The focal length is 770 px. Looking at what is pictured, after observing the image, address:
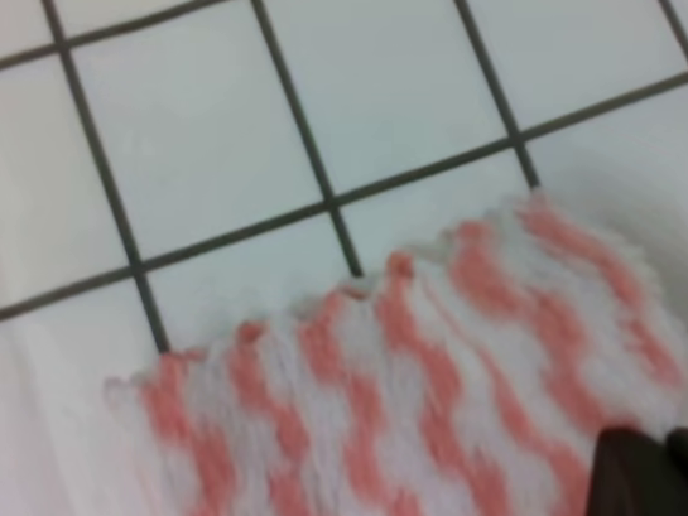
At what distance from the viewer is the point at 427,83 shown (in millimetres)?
151

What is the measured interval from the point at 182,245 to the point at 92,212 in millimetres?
18

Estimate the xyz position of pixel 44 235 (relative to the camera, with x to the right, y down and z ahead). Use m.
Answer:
(-0.055, -0.004, 0.142)

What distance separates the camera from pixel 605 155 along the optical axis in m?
0.150

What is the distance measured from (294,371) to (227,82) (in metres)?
0.057

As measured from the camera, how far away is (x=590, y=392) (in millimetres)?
135

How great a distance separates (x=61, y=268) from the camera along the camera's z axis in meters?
0.141

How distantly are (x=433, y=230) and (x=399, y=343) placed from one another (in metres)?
0.023

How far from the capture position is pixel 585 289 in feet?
0.461

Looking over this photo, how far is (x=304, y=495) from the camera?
0.136 meters

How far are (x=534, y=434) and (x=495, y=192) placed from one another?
1.80 inches

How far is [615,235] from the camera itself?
0.146 metres

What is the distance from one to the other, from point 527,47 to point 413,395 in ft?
0.235

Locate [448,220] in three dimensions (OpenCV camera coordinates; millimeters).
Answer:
(20, -7, 147)

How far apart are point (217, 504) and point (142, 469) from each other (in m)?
0.015

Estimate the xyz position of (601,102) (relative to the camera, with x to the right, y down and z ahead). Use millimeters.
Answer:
(50, -30, 152)

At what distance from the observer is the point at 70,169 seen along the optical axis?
0.472ft

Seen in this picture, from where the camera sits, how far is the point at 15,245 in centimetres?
14.1
